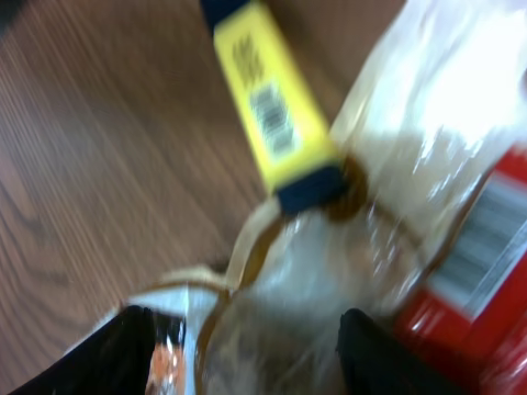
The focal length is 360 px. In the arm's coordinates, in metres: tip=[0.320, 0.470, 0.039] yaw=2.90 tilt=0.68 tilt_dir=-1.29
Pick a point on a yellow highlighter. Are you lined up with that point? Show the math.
Yellow highlighter: at (298, 155)
Spot straight below the gripper: (276, 311)
Offset right in the picture ≈ 0.011 m
Offset up in the picture ≈ 0.050 m
Picture right, in the arm's axes = (cos(yaw), sin(yaw)) = (cos(2.90), sin(2.90)) = (-0.971, 0.239)
Picture up, in the arm's axes = (-sin(yaw), cos(yaw)) = (-0.239, -0.971)
Move = offset right × picture right + offset up × picture up = 0.011 × (-0.971, 0.239) + 0.050 × (-0.239, -0.971) = (-0.023, -0.046) m
New position = tip + move = (0.320, 0.470) + (-0.023, -0.046) = (0.297, 0.424) m
Distance to move = √((-0.023)² + (-0.046)²) = 0.051 m
Lined up (within 0.02 m)? 0.051 ≥ 0.02, so no
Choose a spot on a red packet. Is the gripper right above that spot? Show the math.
Red packet: at (503, 312)
Spot straight below the gripper: (276, 311)
Offset right in the picture ≈ 0.060 m
Offset up in the picture ≈ 0.008 m
Picture right, in the arm's axes = (cos(yaw), sin(yaw)) = (cos(2.90), sin(2.90)) = (-0.971, 0.239)
Picture up, in the arm's axes = (-sin(yaw), cos(yaw)) = (-0.239, -0.971)
Move = offset right × picture right + offset up × picture up = 0.060 × (-0.971, 0.239) + 0.008 × (-0.239, -0.971) = (-0.060, 0.007) m
New position = tip + move = (0.320, 0.470) + (-0.060, 0.007) = (0.260, 0.477) m
Distance to move = √((-0.060)² + 0.007²) = 0.060 m
Lined up (within 0.02 m)? 0.060 ≥ 0.02, so no
